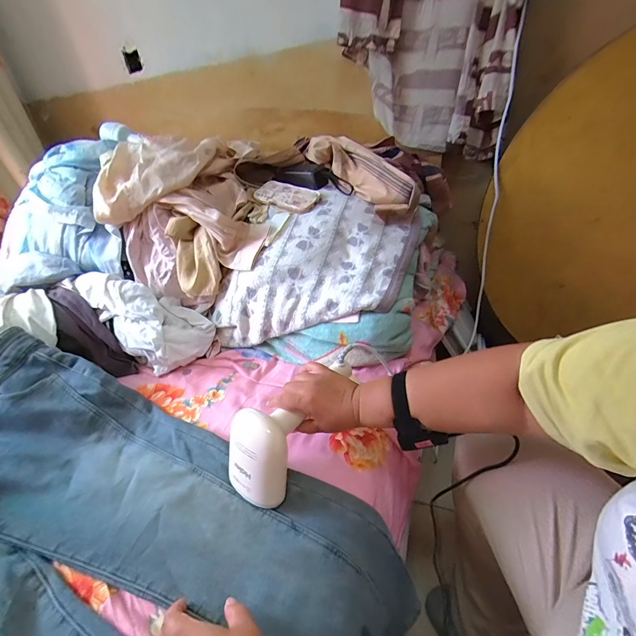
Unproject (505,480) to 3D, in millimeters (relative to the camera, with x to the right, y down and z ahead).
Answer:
(276, 238, 493)

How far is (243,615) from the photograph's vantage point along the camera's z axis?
332mm

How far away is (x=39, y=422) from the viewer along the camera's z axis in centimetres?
56.8

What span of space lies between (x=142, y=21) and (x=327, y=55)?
0.70m

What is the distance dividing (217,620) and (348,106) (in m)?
1.43

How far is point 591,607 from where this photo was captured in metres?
0.30

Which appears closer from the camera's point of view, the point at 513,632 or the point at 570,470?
the point at 570,470

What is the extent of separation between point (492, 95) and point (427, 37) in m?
0.27

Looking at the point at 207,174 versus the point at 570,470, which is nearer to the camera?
the point at 570,470

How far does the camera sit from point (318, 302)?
65.9 cm

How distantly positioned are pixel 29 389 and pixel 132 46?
1.33 metres

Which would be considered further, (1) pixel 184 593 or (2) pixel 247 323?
(2) pixel 247 323

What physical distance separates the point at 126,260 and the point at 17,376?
1.070ft

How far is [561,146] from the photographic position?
886 mm

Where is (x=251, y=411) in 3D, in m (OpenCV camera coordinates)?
(-0.091, 0.128, 0.460)

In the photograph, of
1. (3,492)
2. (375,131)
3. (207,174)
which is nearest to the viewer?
(3,492)

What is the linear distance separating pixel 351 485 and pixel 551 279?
0.83m

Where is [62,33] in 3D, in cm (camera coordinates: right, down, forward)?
(-98.6, -109.8, 129.5)

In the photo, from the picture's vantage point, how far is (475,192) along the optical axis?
1.10 meters

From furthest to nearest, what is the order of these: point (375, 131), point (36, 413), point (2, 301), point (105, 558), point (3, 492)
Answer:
point (375, 131), point (2, 301), point (36, 413), point (3, 492), point (105, 558)

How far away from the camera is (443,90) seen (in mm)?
1020

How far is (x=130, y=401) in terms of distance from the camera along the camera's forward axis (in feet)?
2.05

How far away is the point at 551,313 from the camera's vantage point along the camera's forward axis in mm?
969
